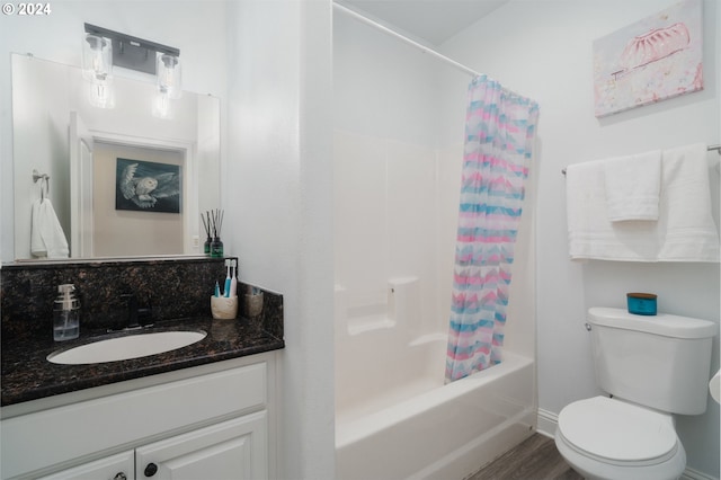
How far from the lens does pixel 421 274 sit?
2.52 metres

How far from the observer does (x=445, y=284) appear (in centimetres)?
261

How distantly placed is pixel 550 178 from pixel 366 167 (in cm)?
113

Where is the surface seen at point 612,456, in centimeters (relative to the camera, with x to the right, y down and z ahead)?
(87, 75, 116)

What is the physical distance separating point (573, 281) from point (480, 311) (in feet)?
1.93

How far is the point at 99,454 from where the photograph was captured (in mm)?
912

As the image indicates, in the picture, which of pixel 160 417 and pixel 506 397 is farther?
pixel 506 397

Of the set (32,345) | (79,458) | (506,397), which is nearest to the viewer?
(79,458)

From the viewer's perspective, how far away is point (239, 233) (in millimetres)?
1629

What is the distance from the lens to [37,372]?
93 cm

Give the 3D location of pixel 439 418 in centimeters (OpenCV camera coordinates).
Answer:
(36, 81, 152)

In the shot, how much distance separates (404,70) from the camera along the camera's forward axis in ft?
8.25

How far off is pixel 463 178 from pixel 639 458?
1.32 m

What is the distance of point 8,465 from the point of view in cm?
81

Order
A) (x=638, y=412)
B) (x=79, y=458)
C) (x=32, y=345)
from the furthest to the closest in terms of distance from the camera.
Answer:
(x=638, y=412), (x=32, y=345), (x=79, y=458)

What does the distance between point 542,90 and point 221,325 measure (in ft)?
7.32

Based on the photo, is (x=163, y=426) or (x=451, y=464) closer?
(x=163, y=426)

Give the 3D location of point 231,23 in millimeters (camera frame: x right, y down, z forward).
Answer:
(-642, -1079, 1674)

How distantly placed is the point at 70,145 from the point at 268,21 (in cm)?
96

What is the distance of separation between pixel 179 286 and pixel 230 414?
0.70m

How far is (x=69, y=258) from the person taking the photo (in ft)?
4.51

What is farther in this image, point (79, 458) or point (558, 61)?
point (558, 61)

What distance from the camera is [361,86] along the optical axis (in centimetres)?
227
